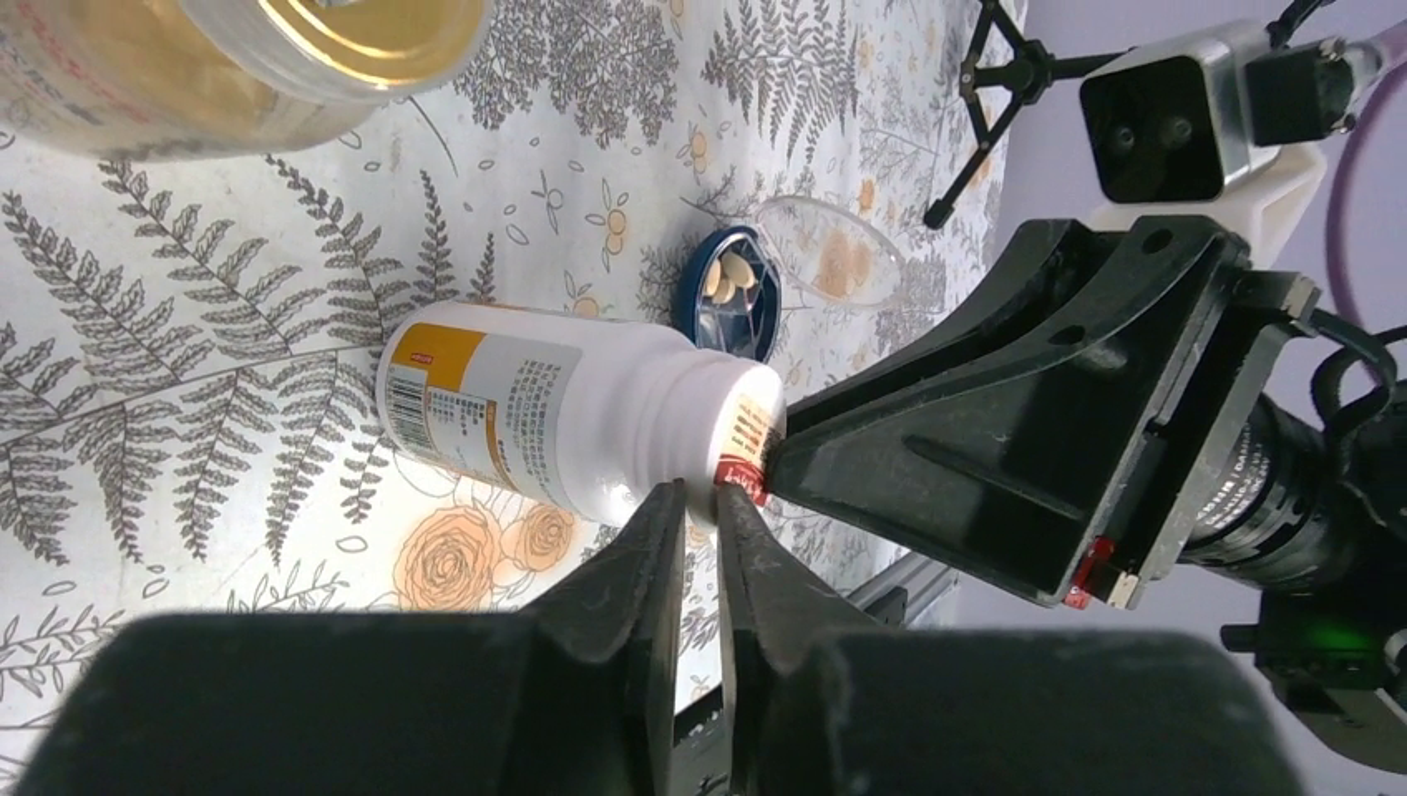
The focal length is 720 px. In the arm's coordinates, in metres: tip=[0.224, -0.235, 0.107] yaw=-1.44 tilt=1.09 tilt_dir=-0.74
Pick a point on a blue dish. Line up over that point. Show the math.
Blue dish: pixel (730, 327)
Going straight down, the gripper lands at: (624, 476)
Gap right in the image ≈ 0.159 m
Gap up in the image ≈ 0.006 m
Image right, in the arm's axes = (cos(yaw), sin(yaw)) = (cos(-1.44), sin(-1.44)) = (0.130, -0.991)
Image up, in the arm's axes = (-sin(yaw), cos(yaw)) = (0.991, 0.130)
Move = gap right · image right + gap up · image up = 0.159 · (0.130, -0.991) + 0.006 · (0.991, 0.130) = (0.027, -0.157) m
Target = tip + move = (0.224, -0.235) + (0.027, -0.157) = (0.251, -0.392) m
Length of the move = √(0.027² + (-0.157)²) = 0.159 m
Lined up before moving (within 0.02 m)? 0.159 ≥ 0.02, so no
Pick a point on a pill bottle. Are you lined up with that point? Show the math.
Pill bottle: pixel (578, 410)
Going straight down, the gripper lands at: (624, 476)
Gap right in the image ≈ -0.005 m
Gap up in the image ≈ 0.015 m
Image right, in the arm's axes = (cos(yaw), sin(yaw)) = (cos(-1.44), sin(-1.44)) = (0.130, -0.991)
Image up, in the arm's axes = (-sin(yaw), cos(yaw)) = (0.991, 0.130)
Move = gap right · image right + gap up · image up = -0.005 · (0.130, -0.991) + 0.015 · (0.991, 0.130) = (0.014, 0.007) m
Target = tip + move = (0.224, -0.235) + (0.014, 0.007) = (0.238, -0.228) m
Length of the move = √(0.014² + 0.007²) = 0.016 m
Lined up (within 0.02 m)? 0.016 < 0.02, so yes
